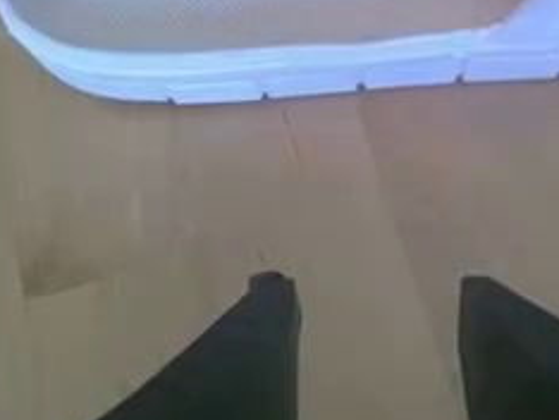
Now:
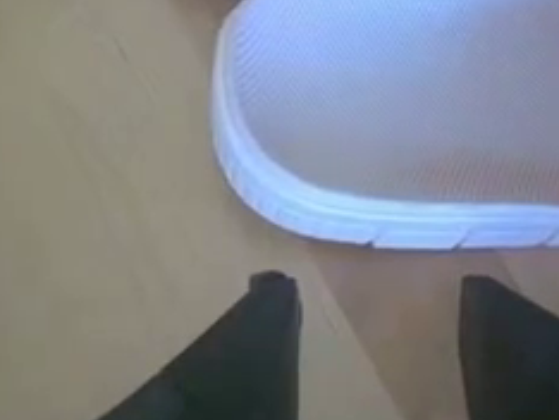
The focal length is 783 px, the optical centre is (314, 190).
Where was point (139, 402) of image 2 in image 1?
on the gripper
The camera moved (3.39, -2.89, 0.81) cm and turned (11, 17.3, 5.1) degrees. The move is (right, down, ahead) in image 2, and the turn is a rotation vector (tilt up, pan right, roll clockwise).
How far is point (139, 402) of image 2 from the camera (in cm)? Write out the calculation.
Match in image 1: it moves with the camera, so can't triangulate
Depth by eye ~ 6.9 cm
